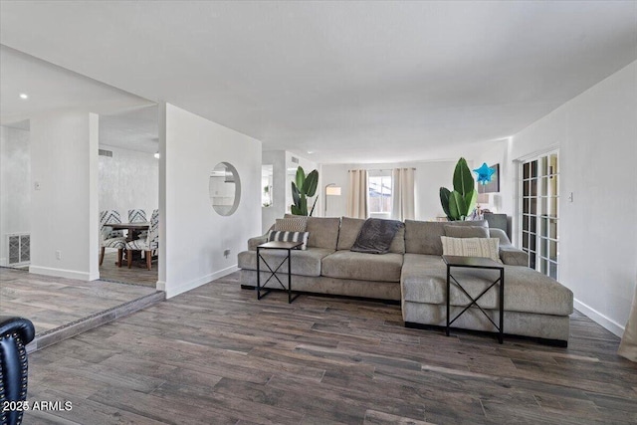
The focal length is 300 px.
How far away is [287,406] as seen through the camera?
1.73 metres

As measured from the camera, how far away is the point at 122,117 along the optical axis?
4.22m

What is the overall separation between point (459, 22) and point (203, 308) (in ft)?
11.3

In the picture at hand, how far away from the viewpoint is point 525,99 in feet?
10.9

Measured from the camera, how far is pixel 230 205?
717cm

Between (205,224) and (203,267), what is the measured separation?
61cm

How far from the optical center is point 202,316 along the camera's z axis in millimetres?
3096

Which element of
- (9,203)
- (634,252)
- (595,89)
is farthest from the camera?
(9,203)

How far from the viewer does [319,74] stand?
270 centimetres

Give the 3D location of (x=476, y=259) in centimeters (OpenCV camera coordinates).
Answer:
(148, 44, 282)

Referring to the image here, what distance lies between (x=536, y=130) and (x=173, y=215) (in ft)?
16.5

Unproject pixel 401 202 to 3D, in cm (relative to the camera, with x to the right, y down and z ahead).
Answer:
(249, -30, 900)

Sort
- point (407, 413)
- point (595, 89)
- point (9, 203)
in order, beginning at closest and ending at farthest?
1. point (407, 413)
2. point (595, 89)
3. point (9, 203)

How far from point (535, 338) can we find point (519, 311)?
30cm

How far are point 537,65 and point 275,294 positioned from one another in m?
3.60

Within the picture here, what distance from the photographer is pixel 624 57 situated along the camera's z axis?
7.82 feet

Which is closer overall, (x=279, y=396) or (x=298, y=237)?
(x=279, y=396)

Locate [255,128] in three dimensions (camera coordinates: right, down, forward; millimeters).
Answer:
(-1014, -1341, 4812)

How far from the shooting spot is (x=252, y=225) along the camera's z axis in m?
5.61

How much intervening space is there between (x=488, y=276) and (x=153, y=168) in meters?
7.34

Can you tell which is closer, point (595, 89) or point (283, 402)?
point (283, 402)

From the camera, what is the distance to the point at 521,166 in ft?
16.4
